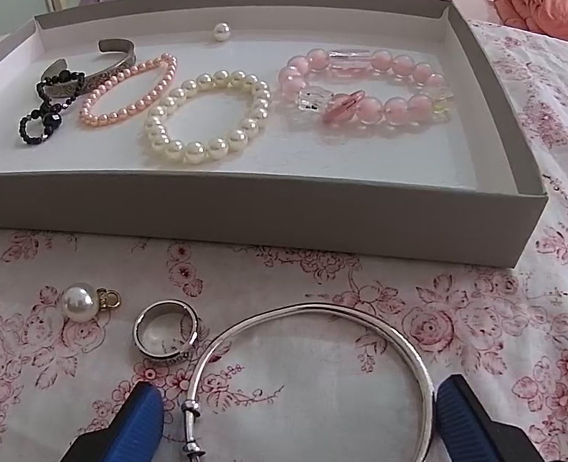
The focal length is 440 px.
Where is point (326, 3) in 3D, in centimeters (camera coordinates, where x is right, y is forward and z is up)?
(2.7, 27.2, 15.5)

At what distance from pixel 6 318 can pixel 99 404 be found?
0.185ft

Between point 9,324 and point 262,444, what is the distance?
10.2 centimetres

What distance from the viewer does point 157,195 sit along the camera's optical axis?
138 mm

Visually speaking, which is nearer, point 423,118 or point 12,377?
point 12,377

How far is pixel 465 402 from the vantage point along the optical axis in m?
0.094

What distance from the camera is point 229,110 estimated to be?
0.215m

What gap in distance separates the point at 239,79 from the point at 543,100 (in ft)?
0.578

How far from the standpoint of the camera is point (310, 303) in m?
0.137

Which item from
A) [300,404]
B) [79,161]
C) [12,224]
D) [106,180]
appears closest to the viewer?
[300,404]

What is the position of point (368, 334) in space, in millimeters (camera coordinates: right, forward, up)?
(25, 130, -31)

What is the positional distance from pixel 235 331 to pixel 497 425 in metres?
0.080

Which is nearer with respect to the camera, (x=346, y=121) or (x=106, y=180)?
(x=106, y=180)

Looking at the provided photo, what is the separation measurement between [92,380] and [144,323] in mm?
25

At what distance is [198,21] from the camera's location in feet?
0.943

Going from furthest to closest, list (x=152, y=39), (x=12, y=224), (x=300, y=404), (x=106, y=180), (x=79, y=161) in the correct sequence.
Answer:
(x=152, y=39)
(x=79, y=161)
(x=12, y=224)
(x=106, y=180)
(x=300, y=404)

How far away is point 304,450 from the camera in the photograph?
0.347ft

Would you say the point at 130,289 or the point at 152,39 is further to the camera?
the point at 152,39

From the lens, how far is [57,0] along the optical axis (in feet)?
4.277

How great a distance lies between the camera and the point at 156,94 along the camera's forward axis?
0.748ft

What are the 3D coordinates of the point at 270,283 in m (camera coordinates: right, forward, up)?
(-0.005, 0.144, -0.017)

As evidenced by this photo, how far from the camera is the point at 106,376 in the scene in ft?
0.403

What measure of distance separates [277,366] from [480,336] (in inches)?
2.52
